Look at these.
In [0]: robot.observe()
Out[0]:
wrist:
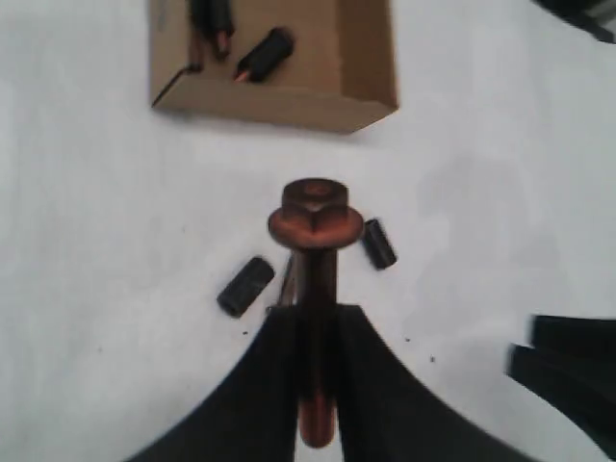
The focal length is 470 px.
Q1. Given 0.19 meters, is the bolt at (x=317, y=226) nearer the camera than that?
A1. yes

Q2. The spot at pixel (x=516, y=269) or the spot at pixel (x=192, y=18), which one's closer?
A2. the spot at pixel (x=192, y=18)

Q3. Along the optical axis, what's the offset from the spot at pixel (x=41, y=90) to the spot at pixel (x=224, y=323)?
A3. 0.037 meters

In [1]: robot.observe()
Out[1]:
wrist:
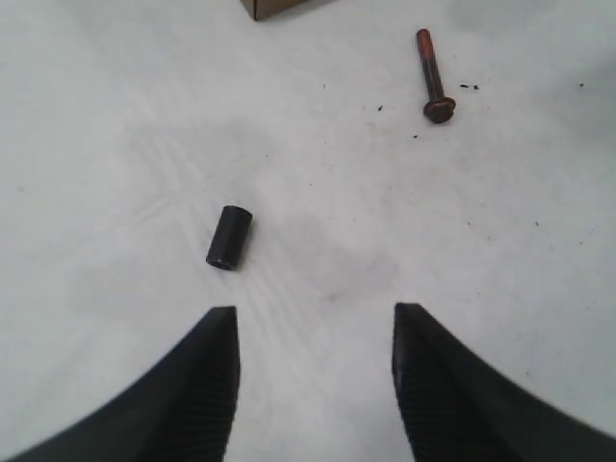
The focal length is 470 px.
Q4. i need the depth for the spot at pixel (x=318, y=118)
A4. 0.306 meters

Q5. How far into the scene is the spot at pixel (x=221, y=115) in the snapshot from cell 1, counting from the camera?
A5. 0.299 meters

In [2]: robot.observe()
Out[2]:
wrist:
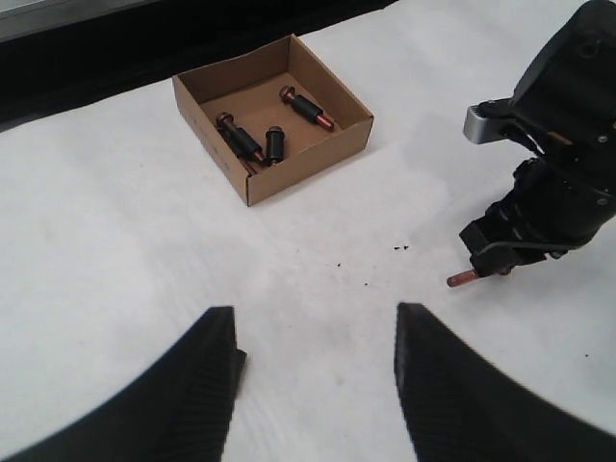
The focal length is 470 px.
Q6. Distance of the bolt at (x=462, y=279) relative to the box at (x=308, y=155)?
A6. 0.179 meters

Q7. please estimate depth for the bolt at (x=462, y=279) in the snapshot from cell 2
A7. 0.416 meters

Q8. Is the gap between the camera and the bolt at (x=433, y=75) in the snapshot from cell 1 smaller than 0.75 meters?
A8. yes

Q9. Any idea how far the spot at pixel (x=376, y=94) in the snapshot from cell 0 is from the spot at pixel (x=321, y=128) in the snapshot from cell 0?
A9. 0.044 meters

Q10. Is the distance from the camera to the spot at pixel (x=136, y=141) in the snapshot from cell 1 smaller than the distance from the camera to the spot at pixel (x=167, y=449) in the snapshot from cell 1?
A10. no

